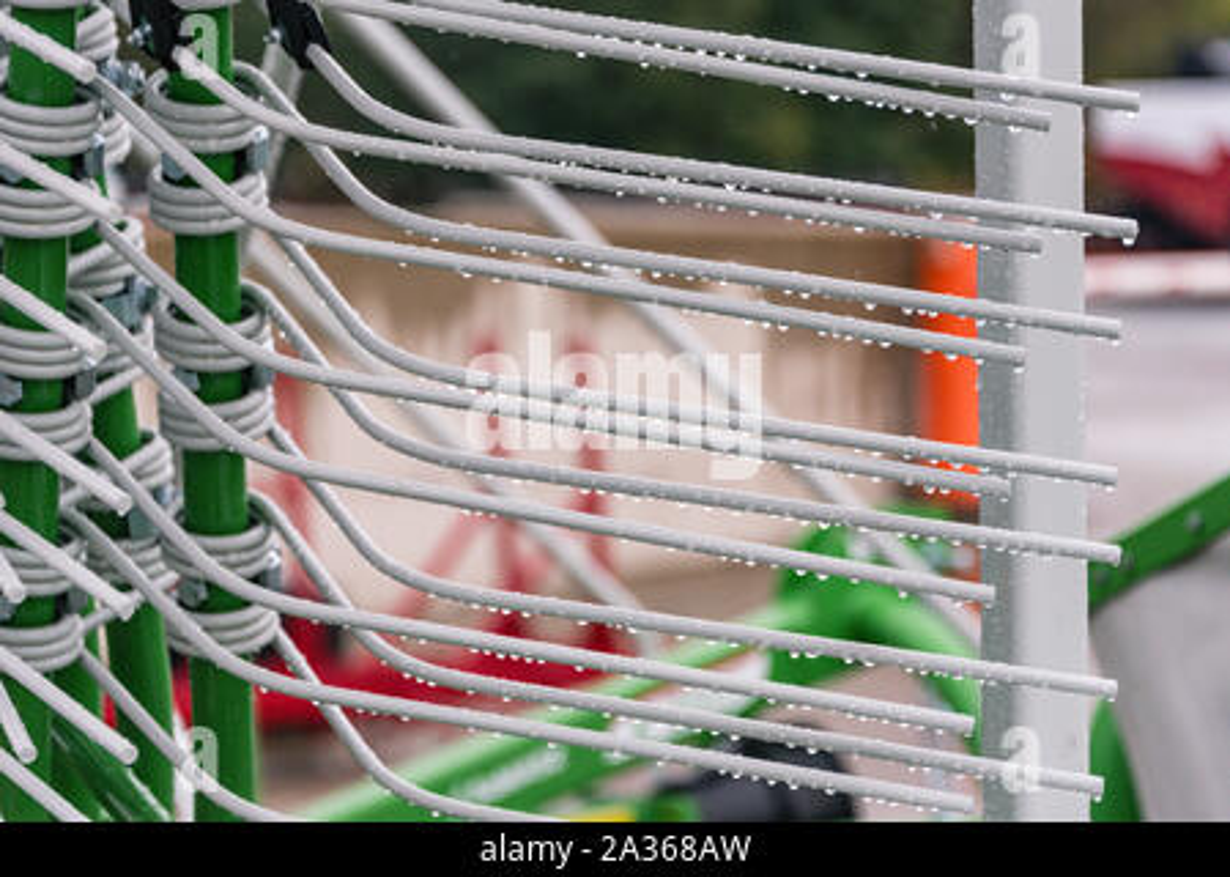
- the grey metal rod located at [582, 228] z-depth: 11.2ft
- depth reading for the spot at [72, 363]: 8.3ft
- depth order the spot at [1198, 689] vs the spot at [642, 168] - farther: the spot at [1198, 689]
